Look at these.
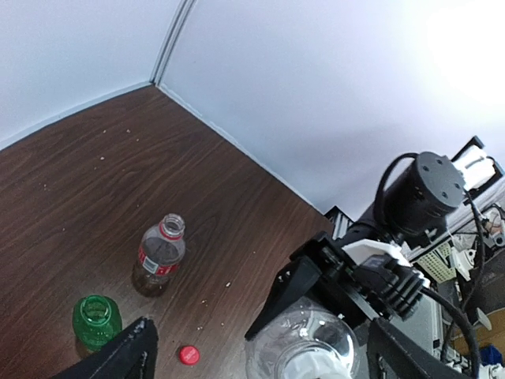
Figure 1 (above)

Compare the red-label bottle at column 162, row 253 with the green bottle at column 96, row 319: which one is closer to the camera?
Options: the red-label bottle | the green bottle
the green bottle
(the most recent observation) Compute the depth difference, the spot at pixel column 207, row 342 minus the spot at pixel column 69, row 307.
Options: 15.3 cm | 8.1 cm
8.1 cm
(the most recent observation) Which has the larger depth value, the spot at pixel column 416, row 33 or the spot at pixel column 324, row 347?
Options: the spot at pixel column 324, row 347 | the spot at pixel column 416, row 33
the spot at pixel column 416, row 33
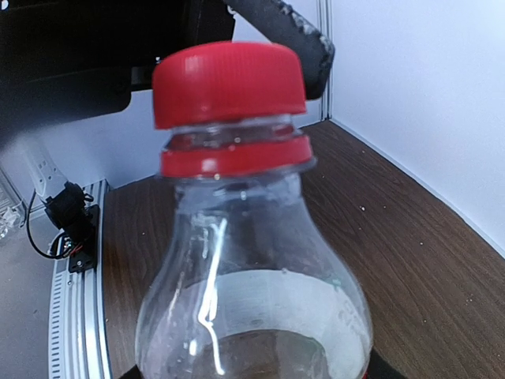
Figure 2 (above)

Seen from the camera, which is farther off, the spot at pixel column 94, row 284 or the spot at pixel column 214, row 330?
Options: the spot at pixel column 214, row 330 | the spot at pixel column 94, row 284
the spot at pixel column 94, row 284
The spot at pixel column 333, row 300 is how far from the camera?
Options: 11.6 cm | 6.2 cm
6.2 cm
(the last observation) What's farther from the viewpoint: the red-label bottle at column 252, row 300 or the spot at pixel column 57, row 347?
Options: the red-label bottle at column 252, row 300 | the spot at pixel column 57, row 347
the spot at pixel column 57, row 347
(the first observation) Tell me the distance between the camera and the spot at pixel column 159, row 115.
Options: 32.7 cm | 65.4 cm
65.4 cm
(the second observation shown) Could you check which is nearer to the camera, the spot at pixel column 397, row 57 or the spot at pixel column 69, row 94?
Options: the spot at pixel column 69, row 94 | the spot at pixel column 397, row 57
the spot at pixel column 69, row 94
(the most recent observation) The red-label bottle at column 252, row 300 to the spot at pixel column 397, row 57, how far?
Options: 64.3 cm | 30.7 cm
64.3 cm
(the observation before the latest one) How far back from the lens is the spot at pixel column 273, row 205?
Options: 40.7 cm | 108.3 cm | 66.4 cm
66.4 cm
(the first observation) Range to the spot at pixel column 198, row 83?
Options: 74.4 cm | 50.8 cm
74.4 cm
